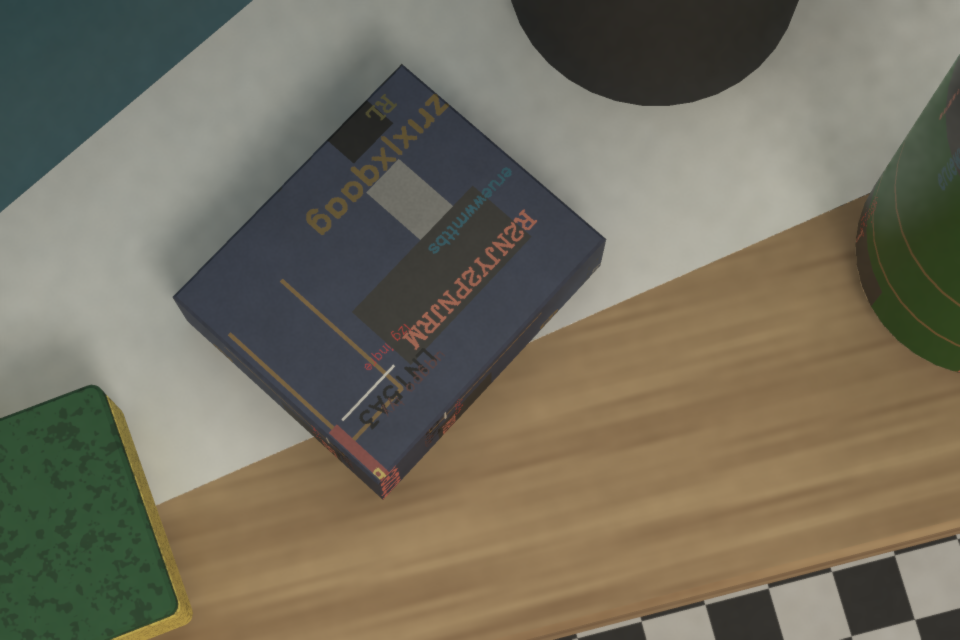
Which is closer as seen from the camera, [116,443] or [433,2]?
[116,443]

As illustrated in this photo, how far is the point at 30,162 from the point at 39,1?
0.071m

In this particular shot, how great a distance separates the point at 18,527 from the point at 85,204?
9.6cm

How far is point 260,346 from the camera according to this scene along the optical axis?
0.459 meters

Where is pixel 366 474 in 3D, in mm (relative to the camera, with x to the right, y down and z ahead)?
(-28, 38, 453)

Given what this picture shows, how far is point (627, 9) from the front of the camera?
0.445 metres

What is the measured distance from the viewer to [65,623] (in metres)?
0.439

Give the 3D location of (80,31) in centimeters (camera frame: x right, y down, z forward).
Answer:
(-9.7, -7.0, 45.0)

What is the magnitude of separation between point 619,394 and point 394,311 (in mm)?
66

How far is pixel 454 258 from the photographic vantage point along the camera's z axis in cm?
46.5

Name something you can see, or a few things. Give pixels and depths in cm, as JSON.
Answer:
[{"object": "box", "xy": [391, 279], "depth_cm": 46.4}]

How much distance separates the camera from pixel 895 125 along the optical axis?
1.645 ft

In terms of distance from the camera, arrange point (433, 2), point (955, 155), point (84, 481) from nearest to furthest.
point (955, 155), point (84, 481), point (433, 2)

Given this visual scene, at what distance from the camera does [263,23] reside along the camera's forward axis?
20.03 inches

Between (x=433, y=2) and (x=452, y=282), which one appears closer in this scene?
(x=452, y=282)

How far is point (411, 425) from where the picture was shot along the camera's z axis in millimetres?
454

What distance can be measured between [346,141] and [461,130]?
3.0cm

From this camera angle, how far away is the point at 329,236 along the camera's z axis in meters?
0.466
